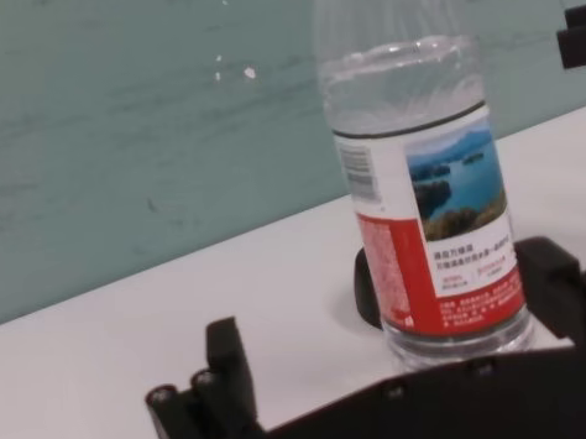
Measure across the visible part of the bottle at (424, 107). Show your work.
Real size ≈ 6.0 cm
Opposite edges: (331, 128), (484, 94)
Apparent size = √((484 - 331)² + (128 - 94)²) = 157 px
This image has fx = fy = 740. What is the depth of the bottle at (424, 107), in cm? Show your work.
Depth = focal length × real size / apparent size = 740 × 6.0 / 157 = 28.3 cm
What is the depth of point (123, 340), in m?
0.472
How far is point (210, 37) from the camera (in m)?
0.570
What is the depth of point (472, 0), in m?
0.632
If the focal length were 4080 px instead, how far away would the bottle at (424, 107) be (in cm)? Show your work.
Depth = focal length × real size / apparent size = 4080 × 6.0 / 157 = 155.9 cm
